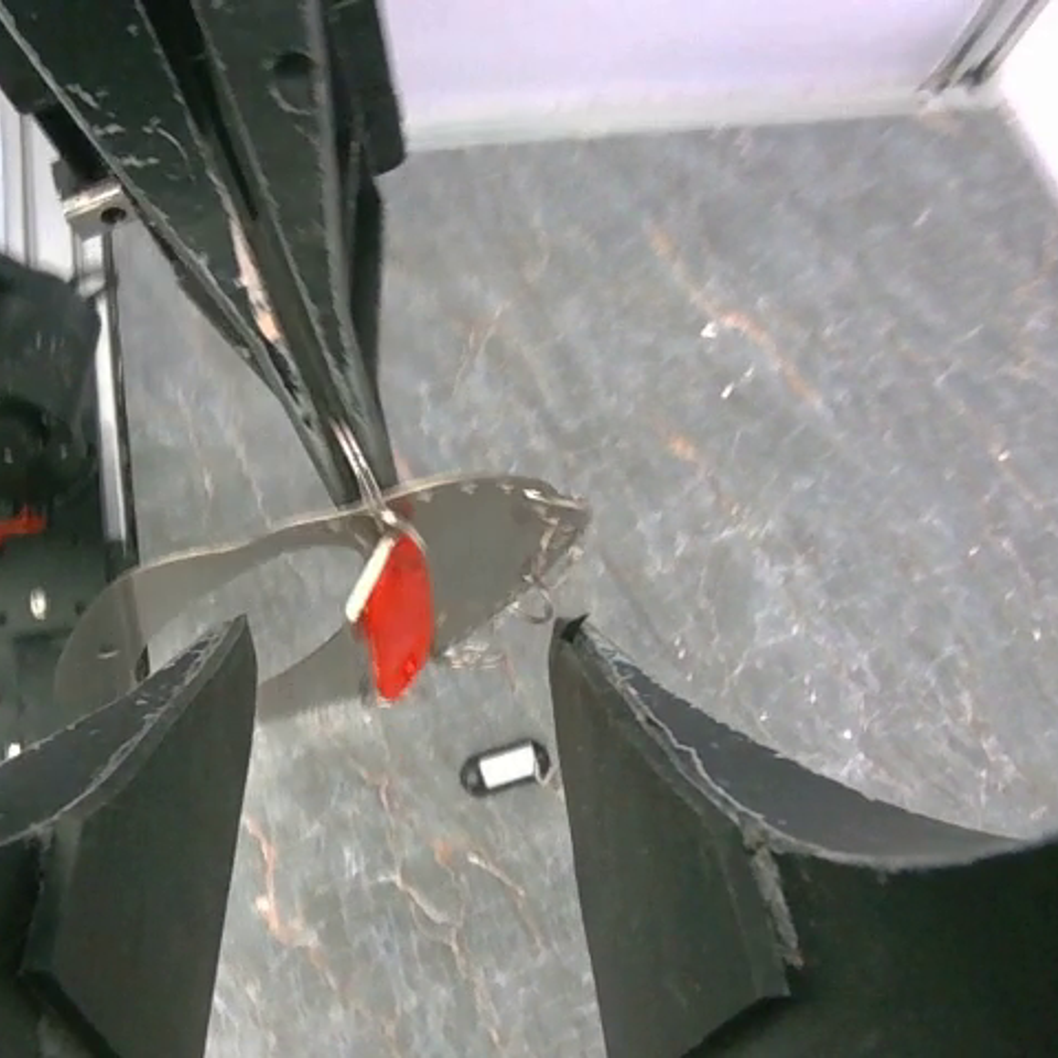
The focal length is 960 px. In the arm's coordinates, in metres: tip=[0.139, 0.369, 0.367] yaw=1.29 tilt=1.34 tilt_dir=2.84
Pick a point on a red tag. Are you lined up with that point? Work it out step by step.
Red tag: at (386, 607)
Going straight down, the gripper lands at: (335, 878)
Error right in the image ≈ 0.000 m
Error up in the image ≈ 0.020 m
Image right, in the arm's axes = (cos(yaw), sin(yaw)) = (cos(1.29), sin(1.29)) = (0.277, 0.961)
Image up, in the arm's axes = (-sin(yaw), cos(yaw)) = (-0.961, 0.277)
Move = error right × image right + error up × image up = 0.000 × (0.277, 0.961) + 0.020 × (-0.961, 0.277) = (-0.019, 0.006) m
Goal = tip + move = (0.139, 0.369) + (-0.019, 0.006) = (0.120, 0.375) m
Length of the move = √((-0.019)² + 0.006²) = 0.01992 m
Lined up (within 0.02 m)? 0.01992 < 0.02, so yes
